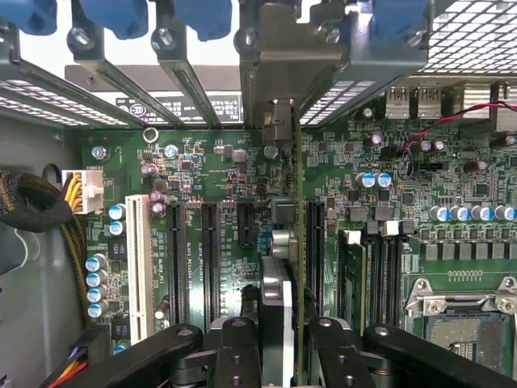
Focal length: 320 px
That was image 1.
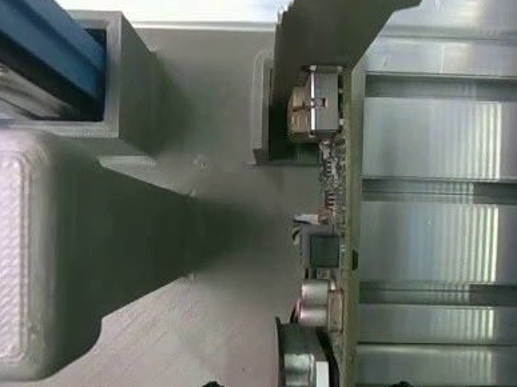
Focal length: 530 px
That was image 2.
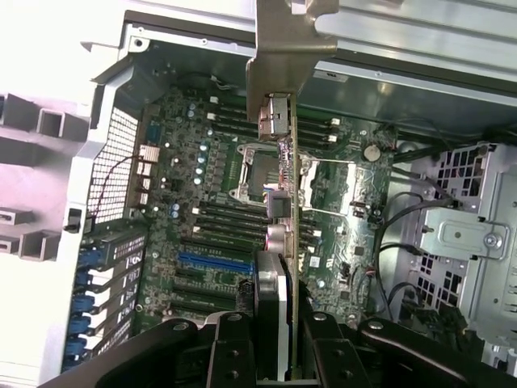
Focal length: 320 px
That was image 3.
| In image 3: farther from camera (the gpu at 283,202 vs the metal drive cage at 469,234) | The metal drive cage. |
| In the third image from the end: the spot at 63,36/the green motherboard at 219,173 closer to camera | The spot at 63,36. |
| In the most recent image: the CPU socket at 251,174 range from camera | 392 mm. |
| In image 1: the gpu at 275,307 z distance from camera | 110 mm. |
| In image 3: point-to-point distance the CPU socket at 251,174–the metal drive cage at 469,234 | 242 mm. |
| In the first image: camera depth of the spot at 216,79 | 98 mm. |
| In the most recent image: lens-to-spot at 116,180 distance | 325 mm. |
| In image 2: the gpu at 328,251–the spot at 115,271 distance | 54 mm. |
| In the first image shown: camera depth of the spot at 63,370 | 157 mm. |
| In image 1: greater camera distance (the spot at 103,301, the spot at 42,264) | The spot at 103,301. |
